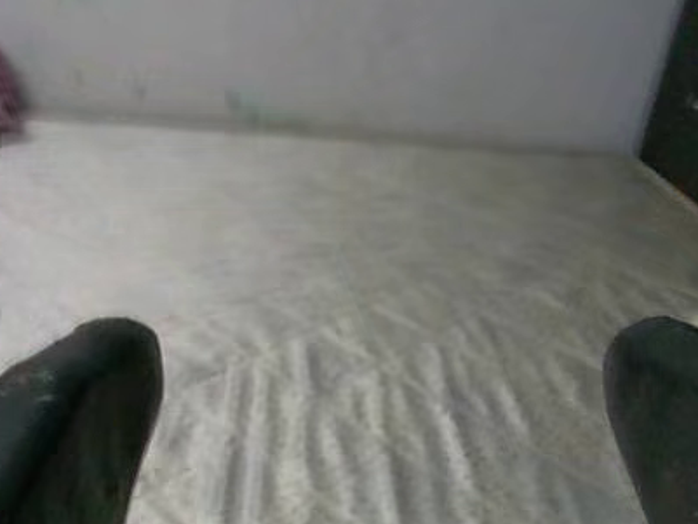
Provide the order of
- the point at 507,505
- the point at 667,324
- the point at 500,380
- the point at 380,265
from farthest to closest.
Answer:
the point at 380,265 > the point at 500,380 > the point at 507,505 > the point at 667,324

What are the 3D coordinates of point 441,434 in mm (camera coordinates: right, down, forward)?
(88, 166, 670)

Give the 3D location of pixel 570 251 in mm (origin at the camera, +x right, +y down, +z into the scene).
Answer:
(332, -14, 1071)

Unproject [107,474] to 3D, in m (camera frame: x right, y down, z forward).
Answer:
(-0.029, 0.025, 0.081)

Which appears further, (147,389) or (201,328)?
(201,328)

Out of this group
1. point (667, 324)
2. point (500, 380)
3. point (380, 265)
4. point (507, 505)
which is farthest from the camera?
point (380, 265)

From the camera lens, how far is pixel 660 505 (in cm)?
8.6

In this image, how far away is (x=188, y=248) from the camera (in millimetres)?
971

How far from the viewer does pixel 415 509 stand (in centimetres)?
58.1

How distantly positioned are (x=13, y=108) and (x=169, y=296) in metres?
0.697

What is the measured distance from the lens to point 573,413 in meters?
0.719

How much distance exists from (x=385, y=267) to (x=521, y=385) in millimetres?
283

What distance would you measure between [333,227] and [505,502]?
563mm

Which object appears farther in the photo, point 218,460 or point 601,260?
point 601,260

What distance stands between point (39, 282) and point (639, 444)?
34.21 inches

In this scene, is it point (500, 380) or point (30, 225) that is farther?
point (30, 225)

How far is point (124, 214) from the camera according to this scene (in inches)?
41.19

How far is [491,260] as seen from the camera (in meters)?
1.016

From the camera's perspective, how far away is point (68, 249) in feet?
3.076

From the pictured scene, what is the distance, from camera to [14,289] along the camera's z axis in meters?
0.838

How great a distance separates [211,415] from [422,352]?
0.828 feet

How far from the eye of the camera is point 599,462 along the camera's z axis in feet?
2.154

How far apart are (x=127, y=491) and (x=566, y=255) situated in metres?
1.029
